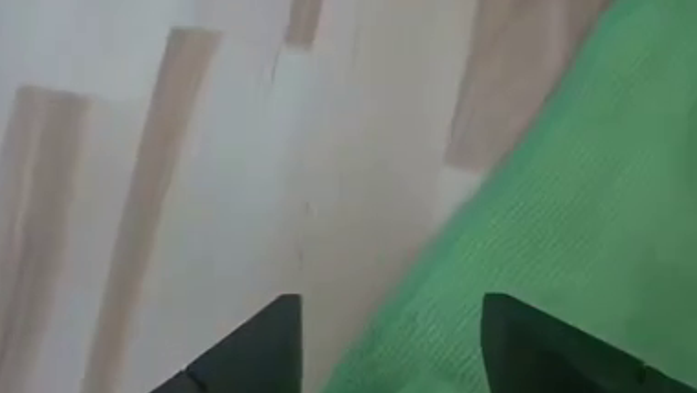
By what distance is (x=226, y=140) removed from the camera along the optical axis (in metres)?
0.170

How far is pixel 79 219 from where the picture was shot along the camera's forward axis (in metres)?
0.171

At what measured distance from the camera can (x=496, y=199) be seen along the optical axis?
0.528 ft

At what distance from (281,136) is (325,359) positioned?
63 millimetres

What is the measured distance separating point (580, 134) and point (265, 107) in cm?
8.7

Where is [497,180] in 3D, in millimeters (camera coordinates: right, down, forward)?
(40, -4, 162)

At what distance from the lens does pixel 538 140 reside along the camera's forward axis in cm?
16.2

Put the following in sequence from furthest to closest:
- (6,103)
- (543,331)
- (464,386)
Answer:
(6,103)
(464,386)
(543,331)

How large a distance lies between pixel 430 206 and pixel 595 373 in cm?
9.2

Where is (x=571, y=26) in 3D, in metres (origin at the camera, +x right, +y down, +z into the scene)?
(0.062, -0.047, 0.166)

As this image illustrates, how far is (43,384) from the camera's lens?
0.164 metres

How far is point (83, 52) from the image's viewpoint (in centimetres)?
17.9

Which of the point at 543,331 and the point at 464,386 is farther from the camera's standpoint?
the point at 464,386

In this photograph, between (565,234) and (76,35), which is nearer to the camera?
(565,234)

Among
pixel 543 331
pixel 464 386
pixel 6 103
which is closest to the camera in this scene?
pixel 543 331

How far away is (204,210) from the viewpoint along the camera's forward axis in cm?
16.8

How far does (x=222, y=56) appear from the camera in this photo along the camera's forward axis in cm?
17.4

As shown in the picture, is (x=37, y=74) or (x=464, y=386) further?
(x=37, y=74)

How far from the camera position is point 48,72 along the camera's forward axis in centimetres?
17.9

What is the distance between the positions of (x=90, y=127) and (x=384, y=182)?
0.089 m

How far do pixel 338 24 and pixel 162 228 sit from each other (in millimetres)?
77

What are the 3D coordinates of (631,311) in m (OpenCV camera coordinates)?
(0.073, 0.030, 0.153)

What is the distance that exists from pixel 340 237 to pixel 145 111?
69 mm
